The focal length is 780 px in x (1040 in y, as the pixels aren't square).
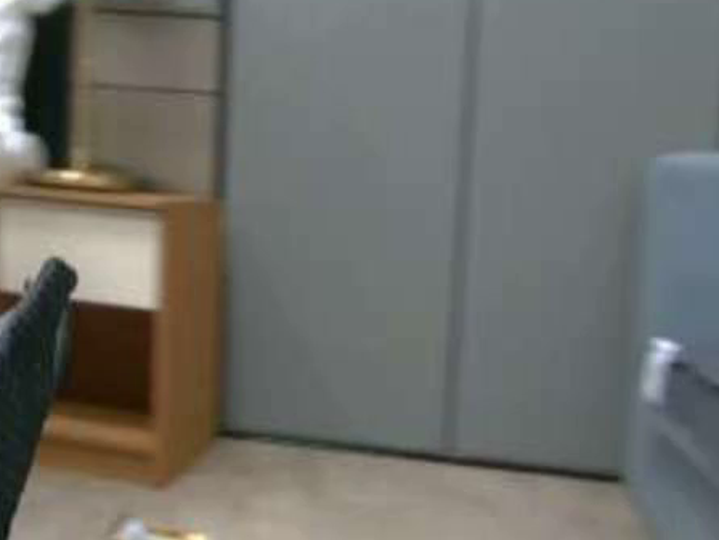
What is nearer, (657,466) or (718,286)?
(657,466)

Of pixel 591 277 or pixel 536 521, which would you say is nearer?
pixel 536 521

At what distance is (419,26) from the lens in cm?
173.1

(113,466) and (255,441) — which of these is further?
(255,441)

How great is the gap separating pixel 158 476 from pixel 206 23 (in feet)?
2.447

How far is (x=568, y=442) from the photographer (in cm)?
179.3

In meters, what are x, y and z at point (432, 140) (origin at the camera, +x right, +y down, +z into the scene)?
(0.160, -0.212, 1.749)

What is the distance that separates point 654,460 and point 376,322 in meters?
0.669

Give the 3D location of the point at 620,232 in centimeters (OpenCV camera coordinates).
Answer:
(57.5, -6.1, 174.3)

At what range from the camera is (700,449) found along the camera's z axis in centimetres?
107.9

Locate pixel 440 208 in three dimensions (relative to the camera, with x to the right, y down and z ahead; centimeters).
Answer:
(18.0, -10.1, 176.0)

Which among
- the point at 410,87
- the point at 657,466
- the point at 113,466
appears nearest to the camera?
the point at 657,466

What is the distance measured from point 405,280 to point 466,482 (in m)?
0.362

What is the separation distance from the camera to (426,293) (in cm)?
177.9

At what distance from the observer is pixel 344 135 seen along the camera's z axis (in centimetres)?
175.7

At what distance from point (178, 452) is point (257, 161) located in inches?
20.31

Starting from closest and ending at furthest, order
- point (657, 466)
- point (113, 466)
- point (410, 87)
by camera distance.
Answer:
1. point (657, 466)
2. point (113, 466)
3. point (410, 87)

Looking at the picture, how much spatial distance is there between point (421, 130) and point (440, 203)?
12.7 cm

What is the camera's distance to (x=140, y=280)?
146.4 cm

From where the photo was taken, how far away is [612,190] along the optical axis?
5.700 feet

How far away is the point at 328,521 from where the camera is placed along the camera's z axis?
1435 mm

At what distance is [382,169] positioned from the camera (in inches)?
69.26

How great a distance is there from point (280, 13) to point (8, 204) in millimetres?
643
